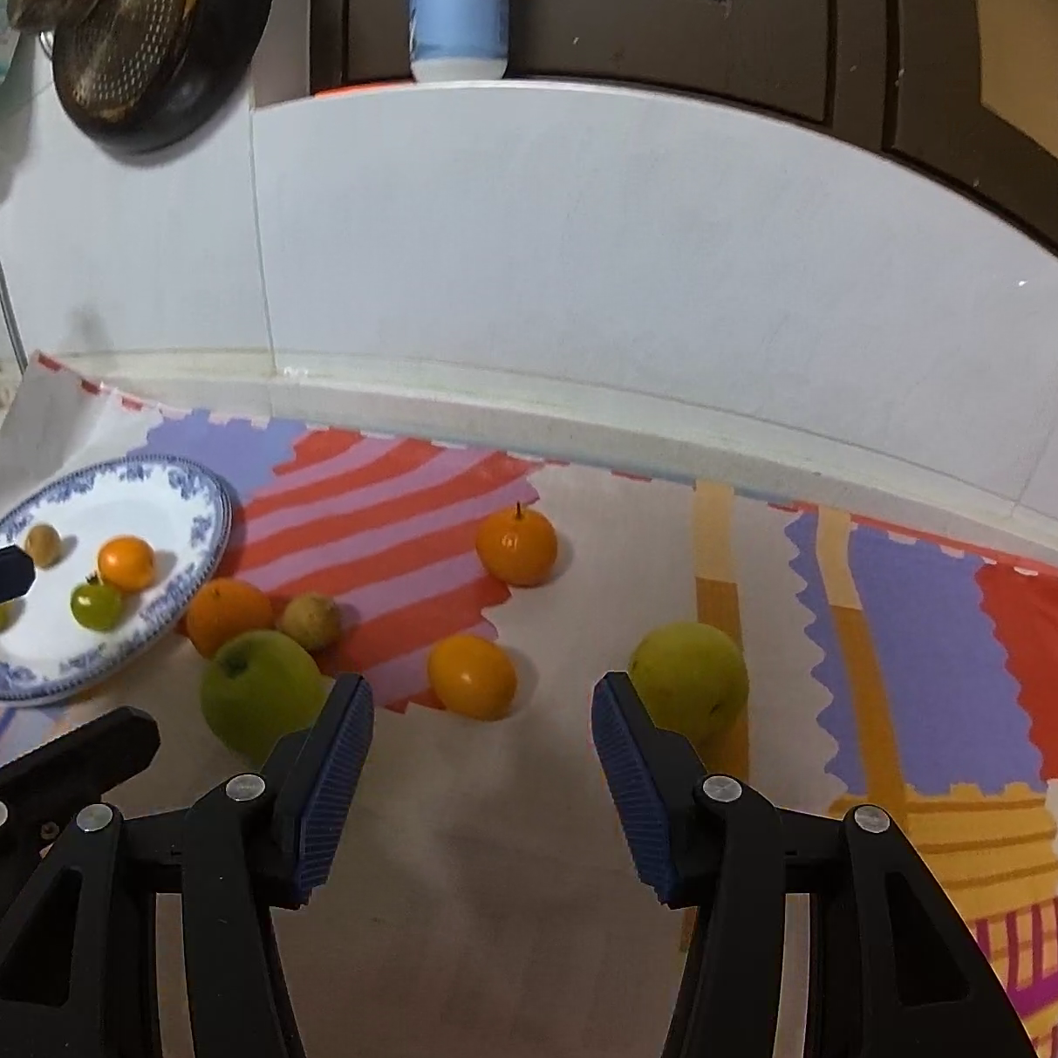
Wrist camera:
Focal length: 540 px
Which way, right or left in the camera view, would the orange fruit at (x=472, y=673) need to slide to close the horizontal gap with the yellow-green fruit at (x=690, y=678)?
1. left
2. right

2

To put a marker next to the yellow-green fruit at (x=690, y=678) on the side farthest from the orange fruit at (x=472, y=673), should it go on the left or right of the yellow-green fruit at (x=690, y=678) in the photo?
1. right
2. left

1

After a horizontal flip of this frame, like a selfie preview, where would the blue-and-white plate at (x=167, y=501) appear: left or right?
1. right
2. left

1

